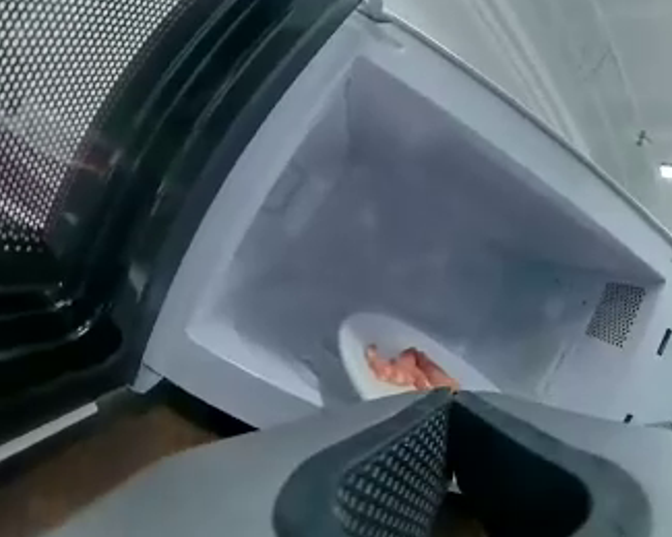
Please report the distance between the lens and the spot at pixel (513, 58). 182.6 cm.
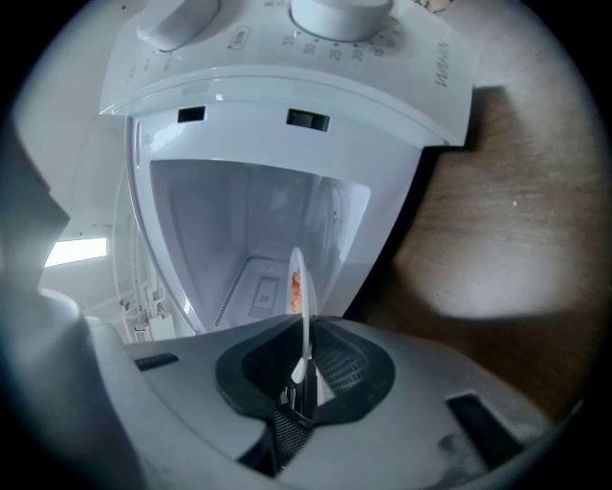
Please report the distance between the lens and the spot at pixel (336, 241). 14.4 cm.
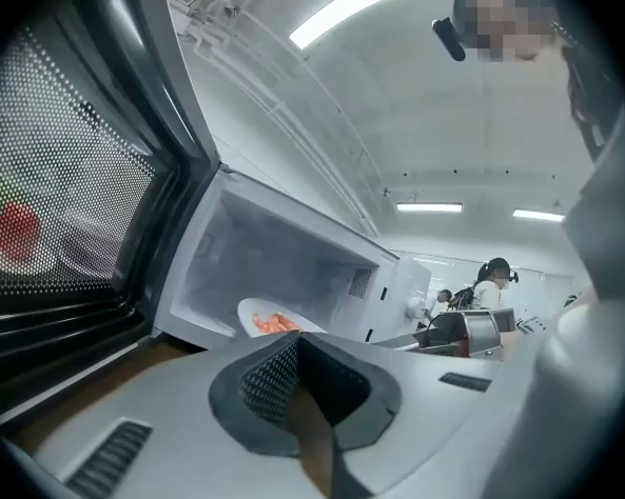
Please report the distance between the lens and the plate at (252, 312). 18.2 cm.
